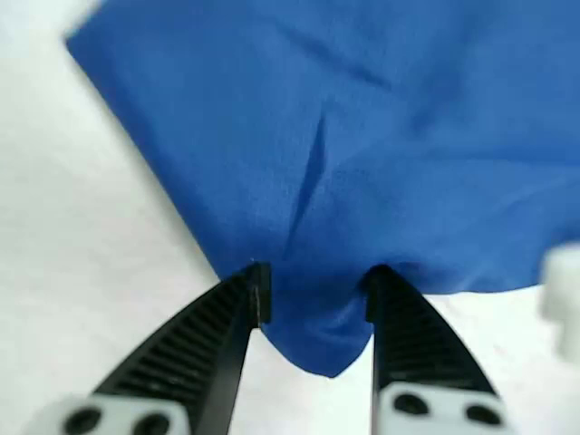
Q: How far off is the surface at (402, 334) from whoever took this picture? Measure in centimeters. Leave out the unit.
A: 9.8
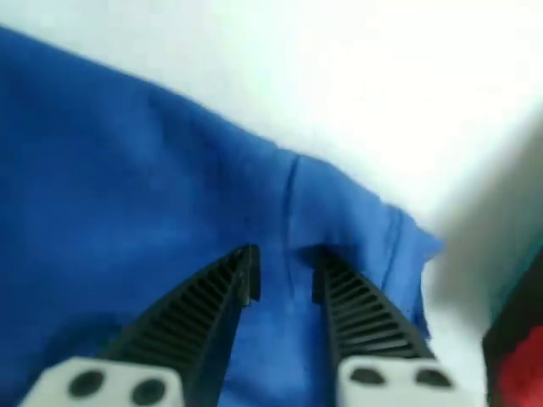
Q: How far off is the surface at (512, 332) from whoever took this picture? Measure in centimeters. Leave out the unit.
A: 12.0
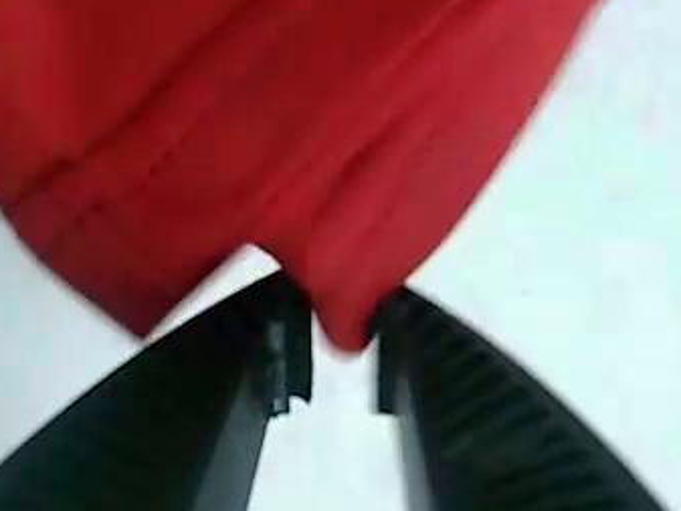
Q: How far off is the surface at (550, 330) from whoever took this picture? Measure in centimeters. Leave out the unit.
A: 17.2
